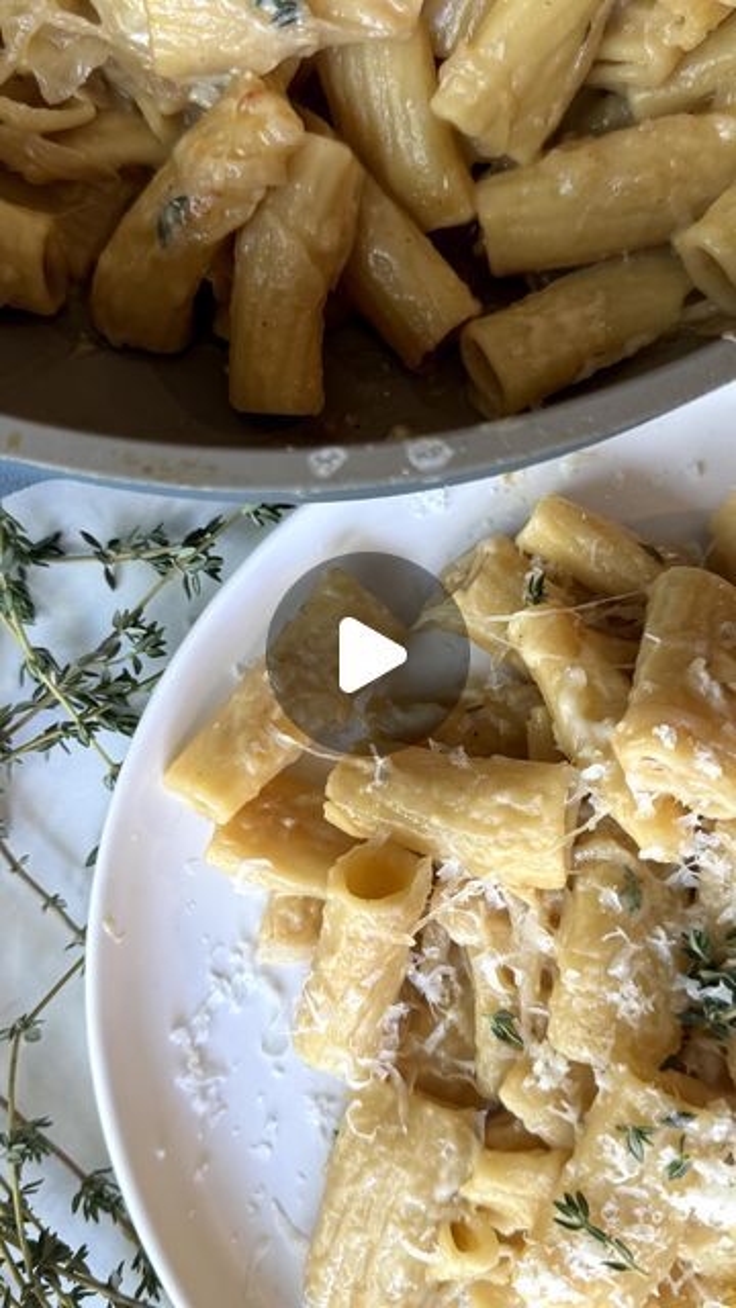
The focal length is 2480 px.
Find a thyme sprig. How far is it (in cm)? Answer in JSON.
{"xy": [602, 1237], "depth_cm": 43.3}
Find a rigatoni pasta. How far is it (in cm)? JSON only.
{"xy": [291, 281], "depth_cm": 39.3}
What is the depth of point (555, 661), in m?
0.446
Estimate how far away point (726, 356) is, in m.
0.363
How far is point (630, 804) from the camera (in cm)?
43.6
